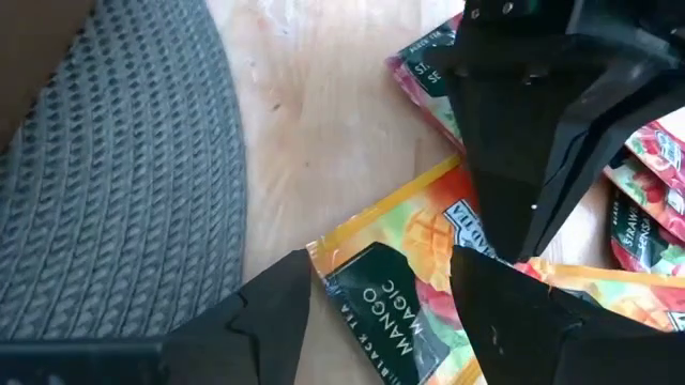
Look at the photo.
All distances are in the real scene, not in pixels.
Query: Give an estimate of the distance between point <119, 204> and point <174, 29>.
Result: approximately 5.1 centimetres
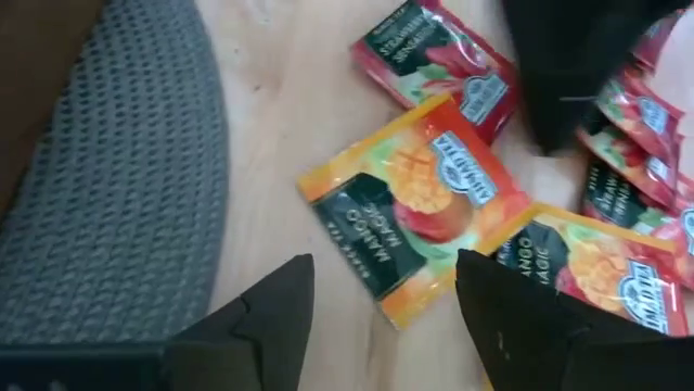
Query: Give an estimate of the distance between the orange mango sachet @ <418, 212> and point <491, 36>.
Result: approximately 10.8 centimetres
